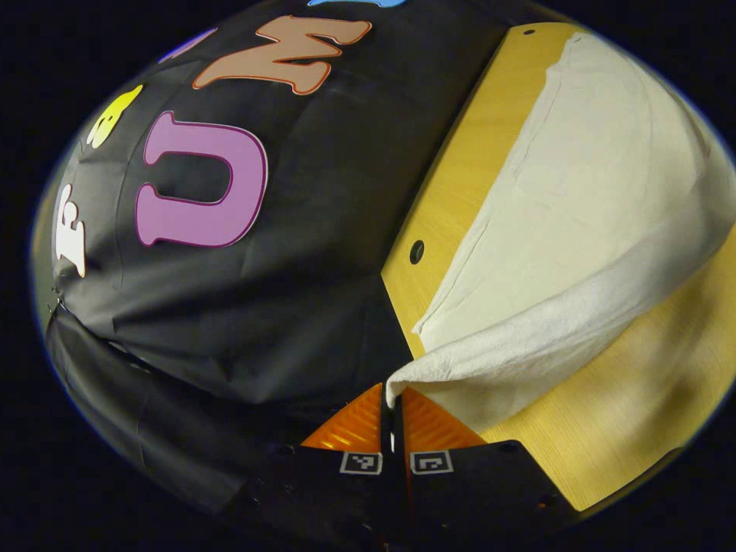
Estimate the camera's range to point x=306, y=402. (in millimeters) 599 millimetres.
How far off is point x=306, y=402 from point x=376, y=277? (in millimeters) 457 millimetres.
Estimate the distance from the camera to point x=202, y=382. (in millimeters) 508 millimetres.
Camera distance of point x=542, y=220? (in millimeters) 220 millimetres.
please estimate depth for point x=376, y=277
(in millimeters) 673 millimetres.
